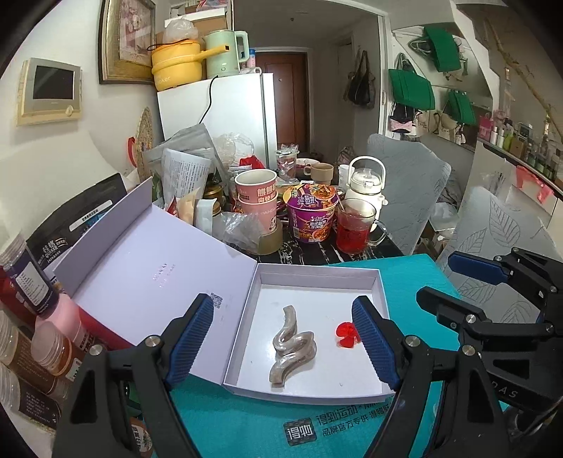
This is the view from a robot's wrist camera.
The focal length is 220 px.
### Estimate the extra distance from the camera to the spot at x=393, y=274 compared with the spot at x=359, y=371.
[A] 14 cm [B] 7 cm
A

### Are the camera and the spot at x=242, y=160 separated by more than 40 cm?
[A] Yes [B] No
A

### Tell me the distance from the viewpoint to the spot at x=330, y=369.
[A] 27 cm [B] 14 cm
A

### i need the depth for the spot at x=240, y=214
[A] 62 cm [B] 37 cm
B

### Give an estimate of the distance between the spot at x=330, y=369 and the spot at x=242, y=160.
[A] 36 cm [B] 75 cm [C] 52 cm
B

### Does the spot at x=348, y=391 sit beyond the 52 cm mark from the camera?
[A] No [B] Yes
A

